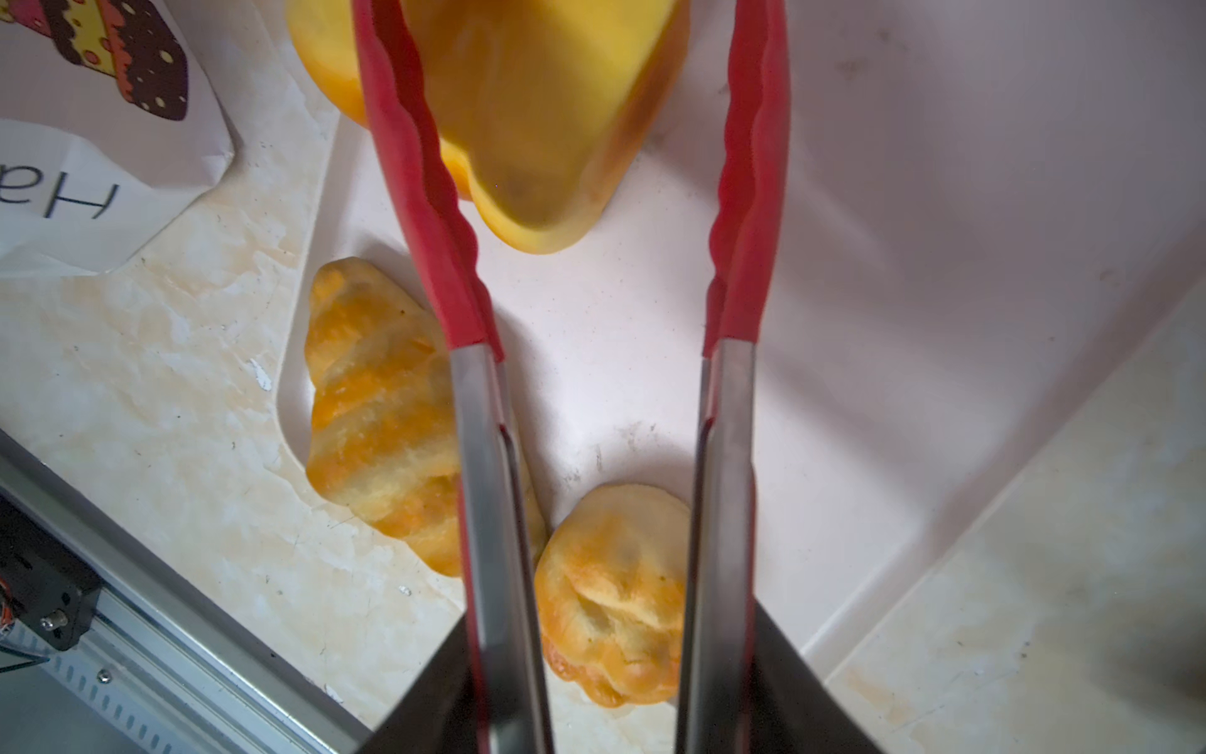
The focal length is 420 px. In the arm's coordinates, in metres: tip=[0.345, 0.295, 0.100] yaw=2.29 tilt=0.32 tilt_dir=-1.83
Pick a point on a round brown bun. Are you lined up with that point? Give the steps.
Round brown bun: at (613, 561)
Going straight down, the gripper lands at: (647, 457)
Gap right in the image ≈ -0.007 m
Gap up in the image ≈ -0.020 m
Image right, in the arm's axes = (cos(yaw), sin(yaw)) = (cos(2.29), sin(2.29)) = (-0.659, 0.752)
Image up, in the arm's axes = (-sin(yaw), cos(yaw)) = (-0.752, -0.659)
Move = gap right × image right + gap up × image up = -0.007 × (-0.659, 0.752) + (-0.020) × (-0.752, -0.659) = (0.020, 0.008) m
Goal = tip + move = (0.345, 0.295) + (0.020, 0.008) = (0.365, 0.303) m
Distance to move = √(0.020² + 0.008²) = 0.022 m
Lined up (within 0.02 m)? 0.022 ≥ 0.02, so no
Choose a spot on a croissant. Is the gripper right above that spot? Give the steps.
Croissant: at (383, 464)
Going straight down, the gripper lands at: (647, 457)
Gap right in the image ≈ -0.087 m
Gap up in the image ≈ 0.010 m
Image right, in the arm's axes = (cos(yaw), sin(yaw)) = (cos(2.29), sin(2.29)) = (-0.659, 0.752)
Image up, in the arm's axes = (-sin(yaw), cos(yaw)) = (-0.752, -0.659)
Move = gap right × image right + gap up × image up = -0.087 × (-0.659, 0.752) + 0.010 × (-0.752, -0.659) = (0.050, -0.072) m
Goal = tip + move = (0.345, 0.295) + (0.050, -0.072) = (0.395, 0.223) m
Distance to move = √(0.050² + (-0.072)²) = 0.088 m
Lined up (within 0.02 m)? 0.088 ≥ 0.02, so no
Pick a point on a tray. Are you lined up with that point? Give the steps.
Tray: at (994, 215)
Going straight down, the gripper lands at: (647, 457)
Gap right in the image ≈ 0.110 m
Gap up in the image ≈ 0.088 m
Image right, in the arm's axes = (cos(yaw), sin(yaw)) = (cos(2.29), sin(2.29)) = (-0.659, 0.752)
Image up, in the arm's axes = (-sin(yaw), cos(yaw)) = (-0.752, -0.659)
Move = gap right × image right + gap up × image up = 0.110 × (-0.659, 0.752) + 0.088 × (-0.752, -0.659) = (-0.139, 0.025) m
Goal = tip + move = (0.345, 0.295) + (-0.139, 0.025) = (0.206, 0.320) m
Distance to move = √((-0.139)² + 0.025²) = 0.141 m
Lined up (within 0.02 m)? 0.141 ≥ 0.02, so no
